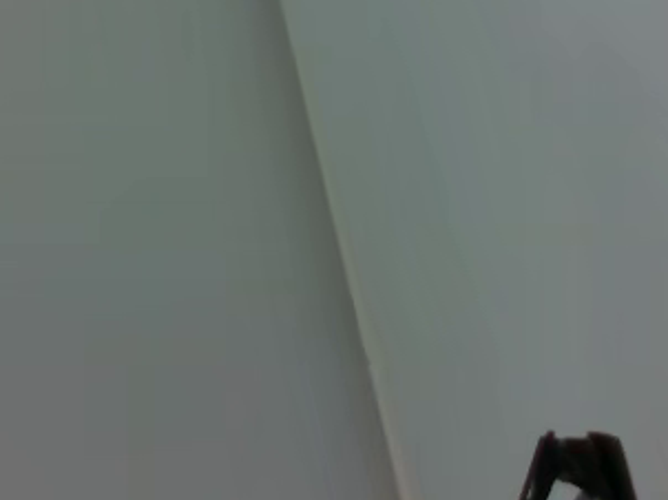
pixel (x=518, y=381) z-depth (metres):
0.70
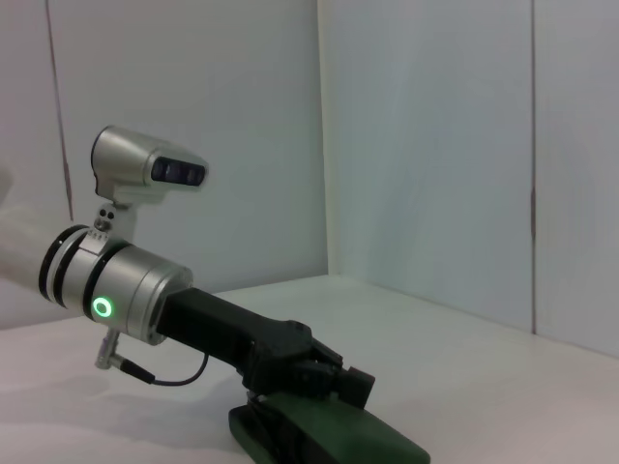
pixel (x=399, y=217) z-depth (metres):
0.85
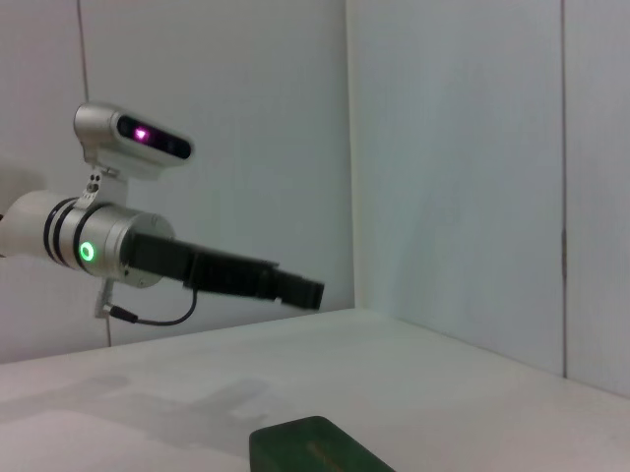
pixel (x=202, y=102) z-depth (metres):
0.85
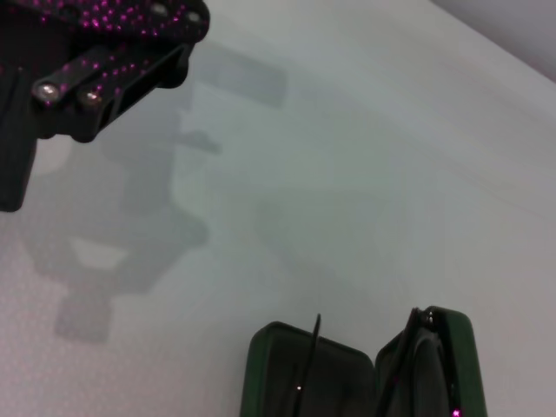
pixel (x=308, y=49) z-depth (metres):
0.47
